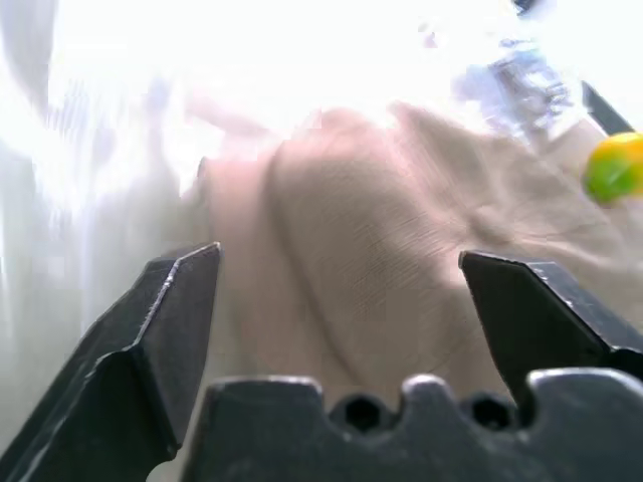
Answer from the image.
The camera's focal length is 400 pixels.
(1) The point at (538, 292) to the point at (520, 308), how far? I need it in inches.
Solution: About 0.3 inches.
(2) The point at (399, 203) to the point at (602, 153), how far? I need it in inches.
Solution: About 12.7 inches.
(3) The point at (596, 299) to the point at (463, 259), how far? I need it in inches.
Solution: About 1.5 inches.
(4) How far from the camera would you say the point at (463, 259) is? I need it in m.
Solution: About 0.103 metres.
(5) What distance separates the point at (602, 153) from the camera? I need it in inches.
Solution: About 14.0 inches.
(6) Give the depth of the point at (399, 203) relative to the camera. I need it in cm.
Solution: About 13.7 centimetres.
